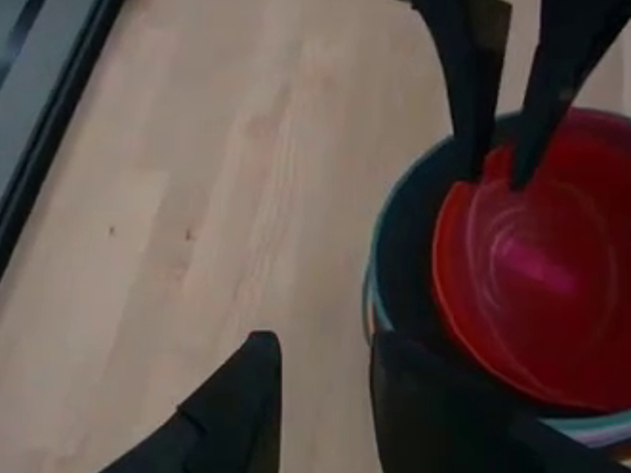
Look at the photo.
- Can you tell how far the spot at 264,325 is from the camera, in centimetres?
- 44.2 cm
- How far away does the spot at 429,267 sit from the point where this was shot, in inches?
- 10.9 in
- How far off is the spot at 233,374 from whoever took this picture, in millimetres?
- 86 mm
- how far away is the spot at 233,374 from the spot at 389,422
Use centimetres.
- 2.6 cm
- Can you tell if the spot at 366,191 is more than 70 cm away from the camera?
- no
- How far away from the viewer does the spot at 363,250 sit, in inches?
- 17.9 in
